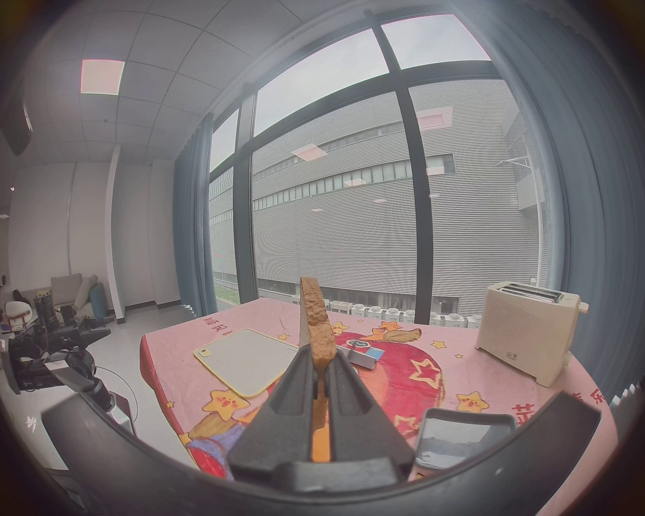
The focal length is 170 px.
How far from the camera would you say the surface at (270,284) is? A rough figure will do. It's 156 centimeters away.
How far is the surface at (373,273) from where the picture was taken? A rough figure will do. It's about 101 centimeters away.
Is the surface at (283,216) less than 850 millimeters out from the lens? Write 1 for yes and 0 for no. 0
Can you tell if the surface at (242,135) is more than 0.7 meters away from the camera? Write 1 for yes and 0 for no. 1
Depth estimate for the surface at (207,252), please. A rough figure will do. 182 centimeters, roughly.
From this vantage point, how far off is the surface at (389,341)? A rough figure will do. Around 43 centimeters.
